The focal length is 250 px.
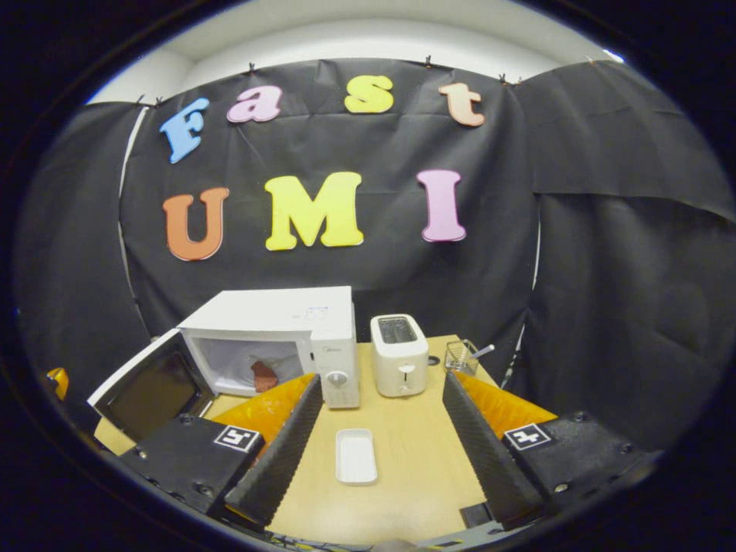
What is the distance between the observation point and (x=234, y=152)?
0.74m

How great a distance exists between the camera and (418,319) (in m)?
0.95

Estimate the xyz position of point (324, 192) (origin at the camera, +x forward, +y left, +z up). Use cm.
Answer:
(83.6, 15.8, 34.7)

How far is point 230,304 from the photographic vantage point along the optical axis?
57.1 cm

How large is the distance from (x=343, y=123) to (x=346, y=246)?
554 mm

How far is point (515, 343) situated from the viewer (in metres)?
1.03

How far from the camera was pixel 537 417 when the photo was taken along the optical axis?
0.07 m

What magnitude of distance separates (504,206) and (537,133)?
0.47m

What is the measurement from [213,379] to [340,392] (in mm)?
329

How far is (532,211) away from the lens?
2.827 ft

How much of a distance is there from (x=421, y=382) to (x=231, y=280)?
2.558 ft

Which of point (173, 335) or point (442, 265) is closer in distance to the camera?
point (173, 335)

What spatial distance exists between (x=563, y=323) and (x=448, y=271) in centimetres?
58.0

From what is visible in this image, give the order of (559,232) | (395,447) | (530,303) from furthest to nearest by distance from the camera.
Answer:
(530,303) > (559,232) > (395,447)

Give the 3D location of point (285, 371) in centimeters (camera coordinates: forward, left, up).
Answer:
(57.9, 22.0, -28.5)

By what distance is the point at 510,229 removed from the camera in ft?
2.92

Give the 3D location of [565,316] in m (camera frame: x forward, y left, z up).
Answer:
(0.760, -0.816, -0.181)

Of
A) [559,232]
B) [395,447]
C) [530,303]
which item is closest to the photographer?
[395,447]

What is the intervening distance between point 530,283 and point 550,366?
1.512 ft

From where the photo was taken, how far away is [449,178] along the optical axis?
827 millimetres

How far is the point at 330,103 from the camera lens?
2.412ft

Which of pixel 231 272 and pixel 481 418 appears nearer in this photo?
pixel 481 418

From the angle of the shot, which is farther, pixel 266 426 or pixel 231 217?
pixel 231 217
